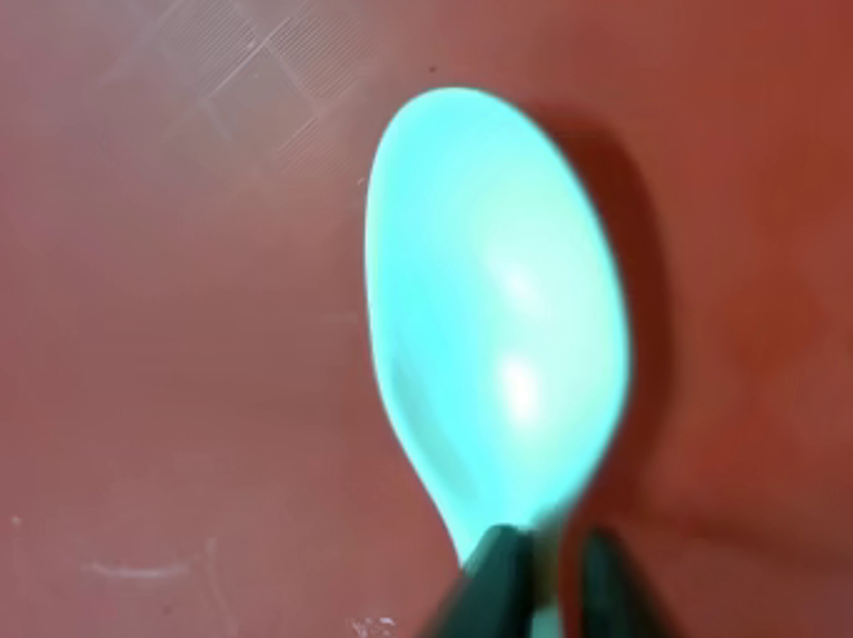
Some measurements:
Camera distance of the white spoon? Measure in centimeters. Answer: About 9.4 cm.
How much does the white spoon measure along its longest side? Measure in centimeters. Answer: About 5.4 cm.
